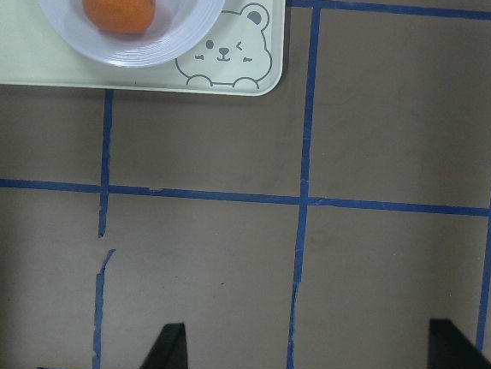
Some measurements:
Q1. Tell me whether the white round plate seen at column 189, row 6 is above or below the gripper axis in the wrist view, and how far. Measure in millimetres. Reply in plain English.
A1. Move 238 millimeters up.

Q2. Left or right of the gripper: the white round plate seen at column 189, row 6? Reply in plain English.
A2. The white round plate seen at column 189, row 6? left.

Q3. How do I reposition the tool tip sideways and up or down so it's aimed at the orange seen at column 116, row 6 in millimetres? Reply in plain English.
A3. 180 millimeters to the left and 220 millimeters up, roughly.

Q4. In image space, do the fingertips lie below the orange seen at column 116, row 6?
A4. Yes.

